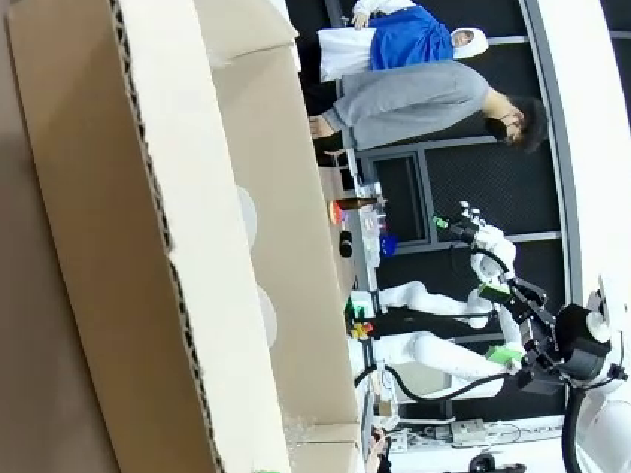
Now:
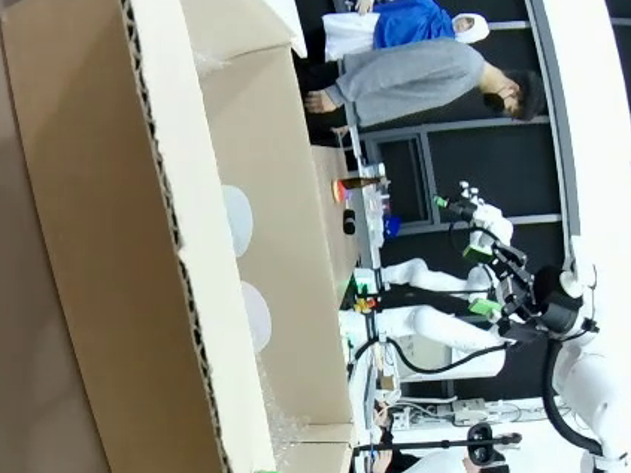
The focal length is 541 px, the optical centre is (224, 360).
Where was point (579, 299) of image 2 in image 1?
[607, 343]
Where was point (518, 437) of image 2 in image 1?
[522, 468]
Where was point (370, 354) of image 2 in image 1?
[368, 381]
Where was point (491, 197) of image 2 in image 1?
[491, 216]
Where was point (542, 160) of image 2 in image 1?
[541, 177]
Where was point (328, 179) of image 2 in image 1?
[325, 198]
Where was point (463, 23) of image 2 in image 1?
[461, 37]
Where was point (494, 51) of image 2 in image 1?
[494, 69]
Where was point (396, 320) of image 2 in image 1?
[394, 347]
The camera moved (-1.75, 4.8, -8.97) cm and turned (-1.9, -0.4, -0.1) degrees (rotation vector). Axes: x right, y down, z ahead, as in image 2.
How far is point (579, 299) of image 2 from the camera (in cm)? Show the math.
In image 1: (607, 343)
Lens distortion: too large to triangulate
Depth by eye ≈ 63.4 cm
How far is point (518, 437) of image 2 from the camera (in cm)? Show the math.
In image 1: (522, 468)
Lens distortion: too large to triangulate
Depth by eye ≈ 189.5 cm
